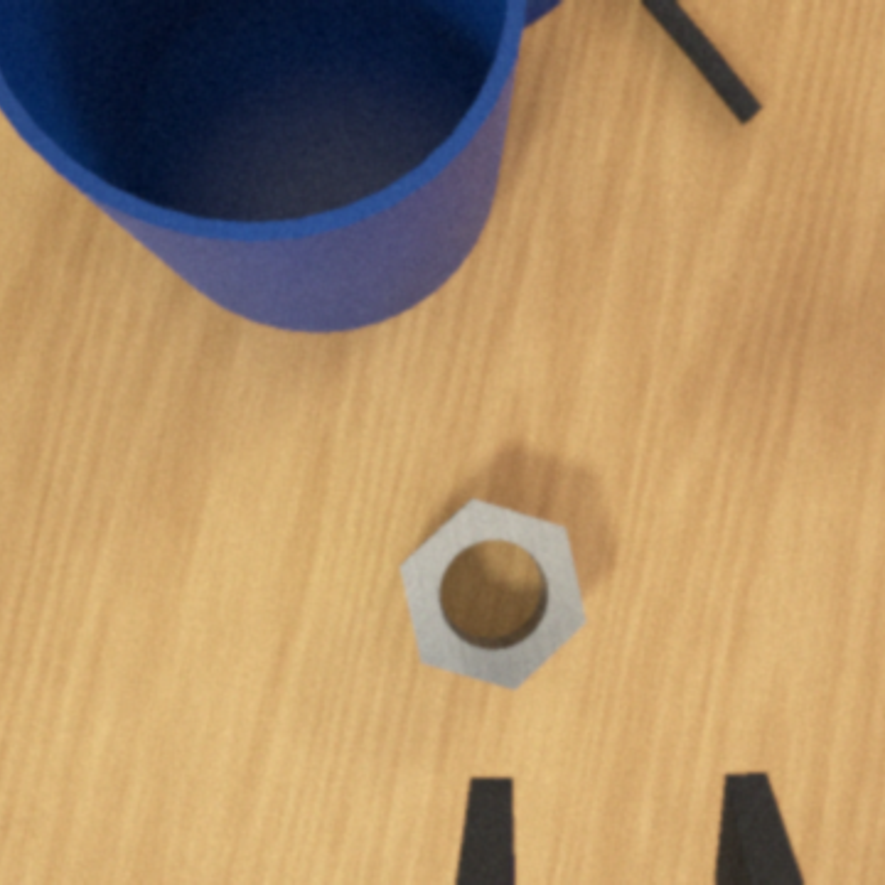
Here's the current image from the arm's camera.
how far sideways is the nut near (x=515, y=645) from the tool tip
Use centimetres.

Left 1.6 cm

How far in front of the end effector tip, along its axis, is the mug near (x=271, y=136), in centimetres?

15.3 cm

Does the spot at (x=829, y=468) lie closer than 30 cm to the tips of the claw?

Yes

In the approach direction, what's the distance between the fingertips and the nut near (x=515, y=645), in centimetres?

8.2 cm

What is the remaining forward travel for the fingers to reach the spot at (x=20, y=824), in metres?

0.069 m

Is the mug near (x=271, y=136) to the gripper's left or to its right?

Left

